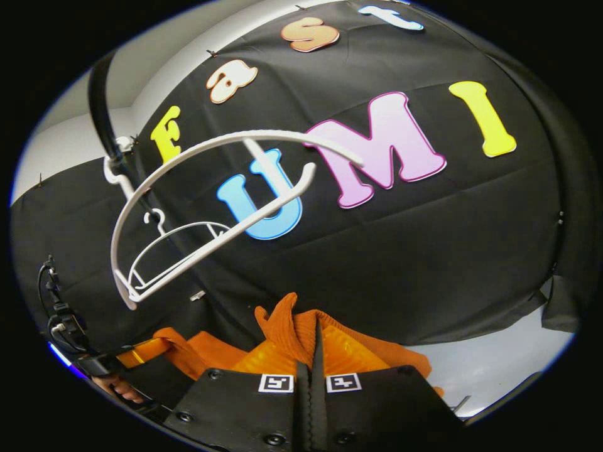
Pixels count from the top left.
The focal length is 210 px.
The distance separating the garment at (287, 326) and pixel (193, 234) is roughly 93.9 cm.
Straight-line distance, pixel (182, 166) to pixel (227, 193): 31.8 cm.
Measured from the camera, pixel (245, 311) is 98.2 cm away.
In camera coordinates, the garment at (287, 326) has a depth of 11.3 cm.
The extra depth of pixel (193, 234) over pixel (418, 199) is 39.2 cm.
